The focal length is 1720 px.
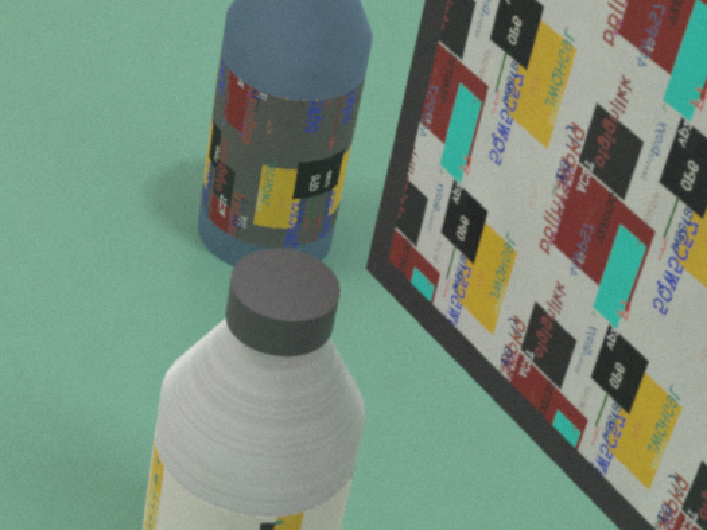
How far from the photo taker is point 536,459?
0.65 meters

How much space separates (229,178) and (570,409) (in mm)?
260

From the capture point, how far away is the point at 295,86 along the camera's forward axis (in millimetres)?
643

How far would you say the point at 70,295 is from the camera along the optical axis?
0.67 m

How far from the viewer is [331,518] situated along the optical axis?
1.645ft

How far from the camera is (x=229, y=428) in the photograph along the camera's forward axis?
47.2 cm

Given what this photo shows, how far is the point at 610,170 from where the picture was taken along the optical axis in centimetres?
41.4

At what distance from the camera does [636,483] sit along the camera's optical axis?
439mm

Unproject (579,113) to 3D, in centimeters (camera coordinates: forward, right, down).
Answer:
(41.8, 5.5, -3.7)

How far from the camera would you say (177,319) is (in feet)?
2.21

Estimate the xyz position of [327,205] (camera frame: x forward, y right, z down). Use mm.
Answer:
(692, -10, -24)

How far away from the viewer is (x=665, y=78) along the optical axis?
390 mm

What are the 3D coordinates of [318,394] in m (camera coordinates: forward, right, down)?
(0.475, -0.010, 0.036)
